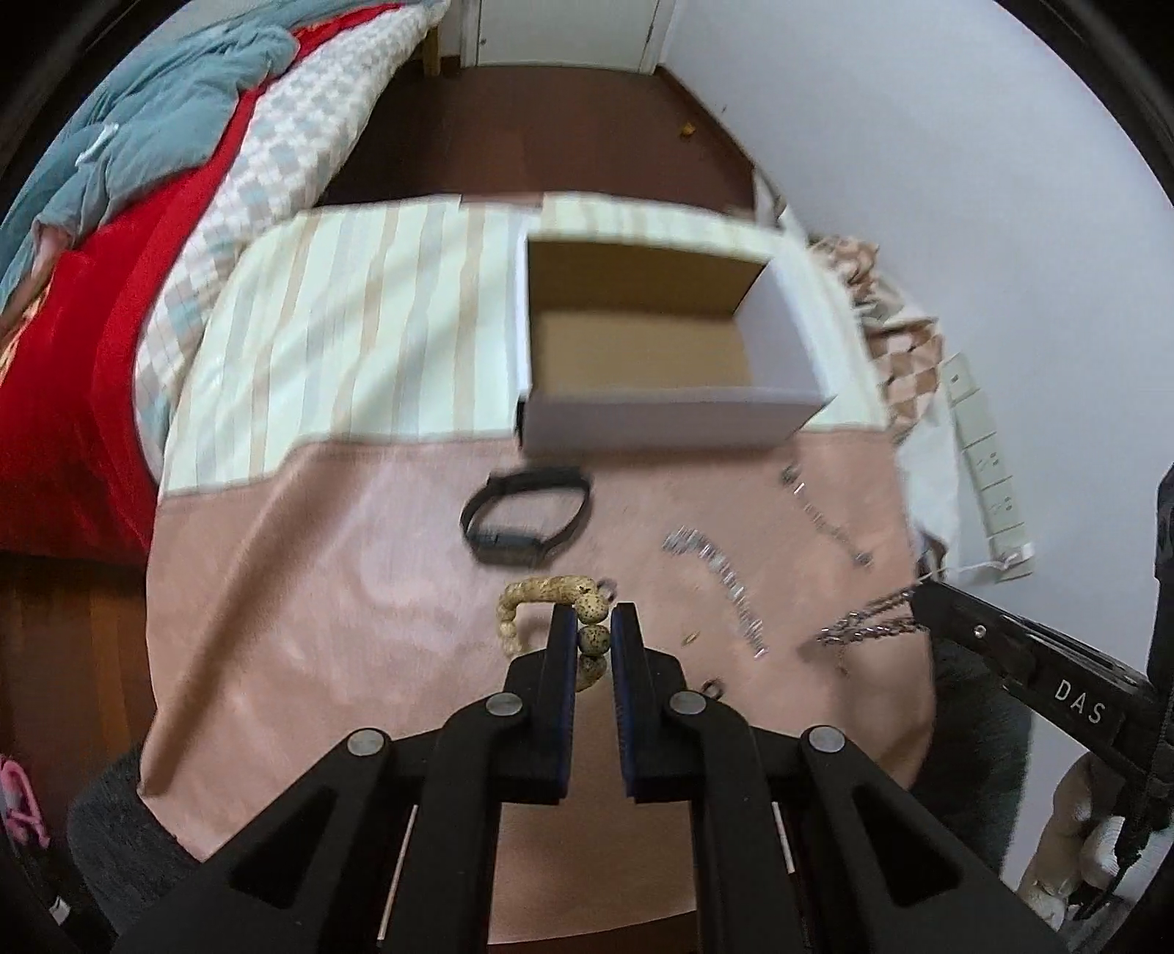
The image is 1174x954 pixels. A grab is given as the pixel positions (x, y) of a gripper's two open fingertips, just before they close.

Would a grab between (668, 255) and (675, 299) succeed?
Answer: Yes

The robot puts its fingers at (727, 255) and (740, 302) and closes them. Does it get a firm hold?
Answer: No

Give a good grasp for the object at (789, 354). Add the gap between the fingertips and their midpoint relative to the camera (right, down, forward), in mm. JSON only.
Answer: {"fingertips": [[676, 386], [678, 456]], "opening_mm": 45, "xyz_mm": [49, -44, 249]}

